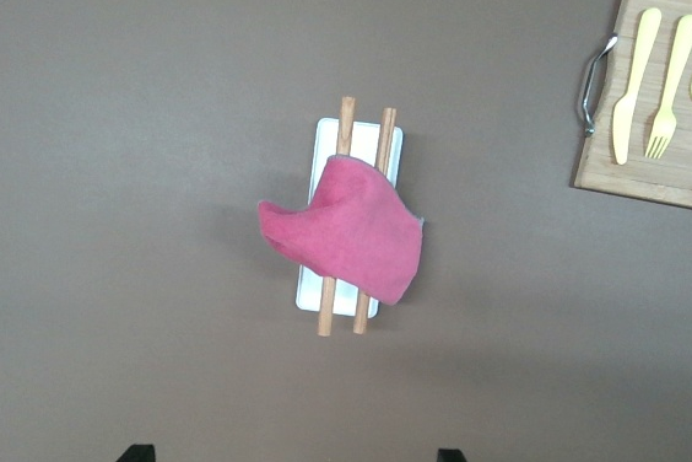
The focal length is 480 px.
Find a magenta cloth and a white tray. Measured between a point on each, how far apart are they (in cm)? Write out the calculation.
Magenta cloth: pixel (355, 235), depth ≈ 47.7 cm
White tray: pixel (366, 133), depth ≈ 58.8 cm
Offset across the image ≈ 14.2 cm
Depth offset = 58.8 - 47.7 = 11.1 cm
Total distance = sqrt(offset across the image^2 + depth offset^2) = sqrt(14.2^2 + 11.1^2) = 18.0 cm
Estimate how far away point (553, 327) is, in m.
0.631
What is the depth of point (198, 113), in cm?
59.4
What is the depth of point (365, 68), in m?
0.581
